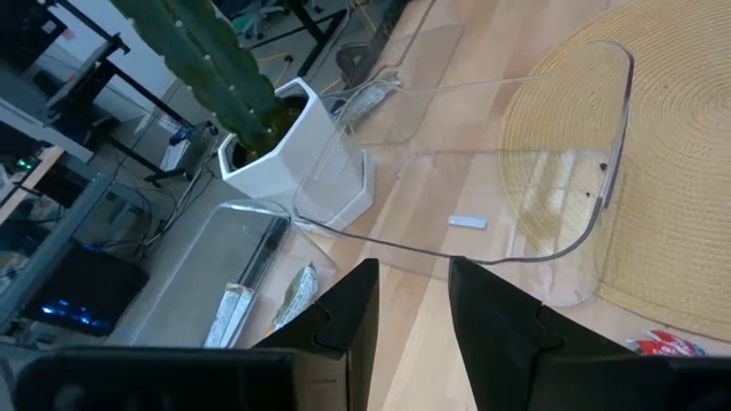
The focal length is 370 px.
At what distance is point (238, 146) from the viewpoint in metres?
0.426

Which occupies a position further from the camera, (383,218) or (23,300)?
(23,300)

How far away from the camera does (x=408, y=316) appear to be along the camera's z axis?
0.346m

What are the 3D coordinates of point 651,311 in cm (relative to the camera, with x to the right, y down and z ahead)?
(19.3, 7.0, 25.0)

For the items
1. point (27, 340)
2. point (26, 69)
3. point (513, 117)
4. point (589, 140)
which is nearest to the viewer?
point (589, 140)

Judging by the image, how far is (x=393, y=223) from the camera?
0.420 metres

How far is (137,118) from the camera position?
3677mm

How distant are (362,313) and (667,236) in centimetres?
29.5

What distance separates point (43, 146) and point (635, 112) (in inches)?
136.33

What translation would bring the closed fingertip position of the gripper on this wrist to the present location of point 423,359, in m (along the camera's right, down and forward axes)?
(0.036, 0.110, 0.208)

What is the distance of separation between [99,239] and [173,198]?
24.29 inches

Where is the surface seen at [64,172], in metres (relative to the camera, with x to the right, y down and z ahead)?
(-2.207, -0.262, 2.652)

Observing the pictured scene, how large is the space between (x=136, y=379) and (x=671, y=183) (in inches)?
14.22

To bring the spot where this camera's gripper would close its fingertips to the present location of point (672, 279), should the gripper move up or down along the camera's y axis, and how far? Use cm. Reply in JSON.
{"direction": "down", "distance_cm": 2.9}

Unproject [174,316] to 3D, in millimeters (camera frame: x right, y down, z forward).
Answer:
(-226, 125, 425)

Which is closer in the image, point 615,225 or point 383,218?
point 615,225

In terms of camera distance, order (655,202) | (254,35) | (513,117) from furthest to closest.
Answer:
(254,35), (513,117), (655,202)

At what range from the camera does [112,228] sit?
294.0 cm

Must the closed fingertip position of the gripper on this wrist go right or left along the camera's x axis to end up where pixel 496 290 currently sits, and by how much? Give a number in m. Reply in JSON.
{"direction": "right", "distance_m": 0.018}

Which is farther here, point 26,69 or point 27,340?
point 26,69

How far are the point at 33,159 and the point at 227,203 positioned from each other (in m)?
3.045

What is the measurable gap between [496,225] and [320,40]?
3.353 meters

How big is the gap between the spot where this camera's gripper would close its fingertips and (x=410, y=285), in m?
0.262

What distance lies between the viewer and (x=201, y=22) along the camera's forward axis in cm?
30.5

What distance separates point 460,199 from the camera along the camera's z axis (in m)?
0.388

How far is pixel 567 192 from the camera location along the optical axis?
328 mm

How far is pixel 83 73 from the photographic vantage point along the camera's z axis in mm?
2695
